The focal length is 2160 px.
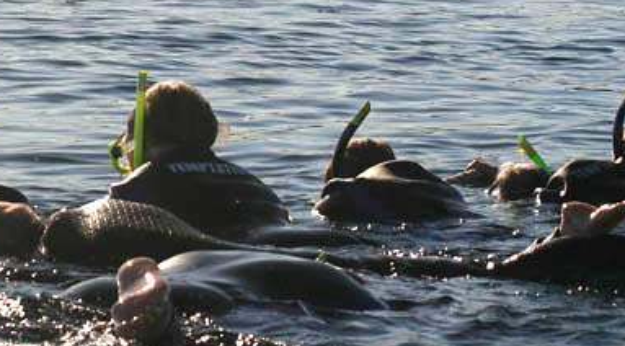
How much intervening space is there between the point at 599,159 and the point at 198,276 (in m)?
4.75

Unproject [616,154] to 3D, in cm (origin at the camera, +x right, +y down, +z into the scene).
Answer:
(170, -11, 1212)

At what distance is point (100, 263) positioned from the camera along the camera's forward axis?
9926 mm

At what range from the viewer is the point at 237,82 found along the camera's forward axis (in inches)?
636

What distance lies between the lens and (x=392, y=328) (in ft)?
29.3

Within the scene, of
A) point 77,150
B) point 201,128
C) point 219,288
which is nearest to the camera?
point 219,288

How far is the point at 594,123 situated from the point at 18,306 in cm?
673

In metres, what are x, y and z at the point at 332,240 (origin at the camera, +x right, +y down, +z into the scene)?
(0.10, 0.34, 10.83)

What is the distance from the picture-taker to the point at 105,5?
19.7m

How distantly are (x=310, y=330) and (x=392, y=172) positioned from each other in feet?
10.1

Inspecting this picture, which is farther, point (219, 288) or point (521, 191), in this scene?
point (521, 191)

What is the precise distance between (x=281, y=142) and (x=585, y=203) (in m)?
3.38

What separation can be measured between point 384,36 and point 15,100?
4.21 meters

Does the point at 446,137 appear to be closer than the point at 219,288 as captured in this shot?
No

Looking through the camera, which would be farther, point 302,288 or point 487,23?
point 487,23

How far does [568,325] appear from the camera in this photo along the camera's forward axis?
9.12 m

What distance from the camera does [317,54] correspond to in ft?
56.8

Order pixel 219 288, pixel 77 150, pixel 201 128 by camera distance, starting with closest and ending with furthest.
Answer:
1. pixel 219 288
2. pixel 201 128
3. pixel 77 150

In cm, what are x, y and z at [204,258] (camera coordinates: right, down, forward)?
(-46, 37, 927)

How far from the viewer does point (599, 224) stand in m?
9.89

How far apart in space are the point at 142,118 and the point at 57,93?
510 cm

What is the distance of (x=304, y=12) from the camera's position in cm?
1940

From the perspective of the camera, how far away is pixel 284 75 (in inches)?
647
